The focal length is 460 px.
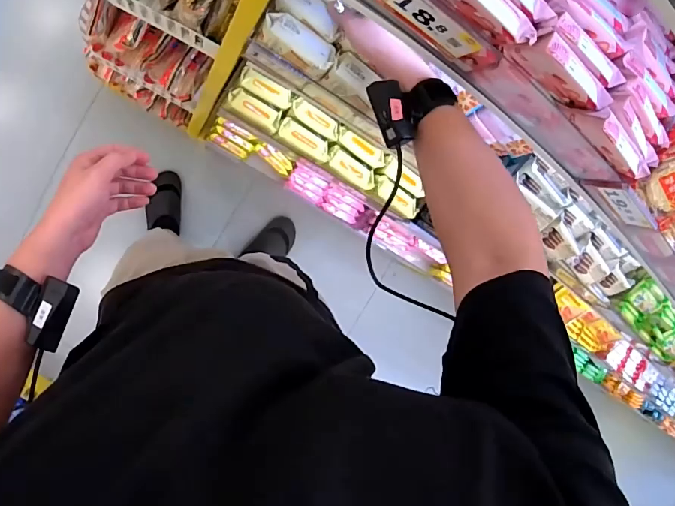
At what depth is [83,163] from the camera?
1.424 feet

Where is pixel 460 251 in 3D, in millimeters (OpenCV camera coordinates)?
(121, 0, 443)

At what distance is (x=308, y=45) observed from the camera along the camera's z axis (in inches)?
21.27

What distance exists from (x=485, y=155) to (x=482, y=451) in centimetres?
29.5

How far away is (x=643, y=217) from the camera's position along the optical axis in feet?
1.642

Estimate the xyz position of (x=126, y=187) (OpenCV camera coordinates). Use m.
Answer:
(-0.250, -0.077, 0.508)

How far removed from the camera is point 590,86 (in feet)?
1.203

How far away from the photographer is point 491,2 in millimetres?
318

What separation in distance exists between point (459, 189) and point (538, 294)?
0.138 meters

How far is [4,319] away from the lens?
1.128 feet

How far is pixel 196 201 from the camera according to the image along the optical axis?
1491 mm

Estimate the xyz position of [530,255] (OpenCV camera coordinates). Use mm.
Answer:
(180, 5, 403)

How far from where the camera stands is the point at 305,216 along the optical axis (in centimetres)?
161.7

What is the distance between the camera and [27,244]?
1.228 feet
